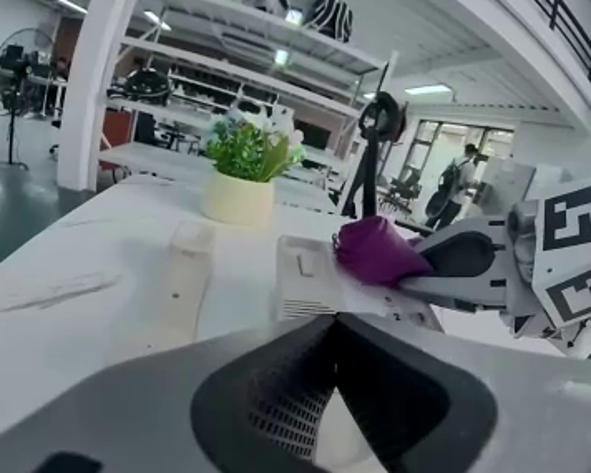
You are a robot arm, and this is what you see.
> Locate the cloth with one point.
(377, 251)
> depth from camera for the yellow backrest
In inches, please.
Not in the image
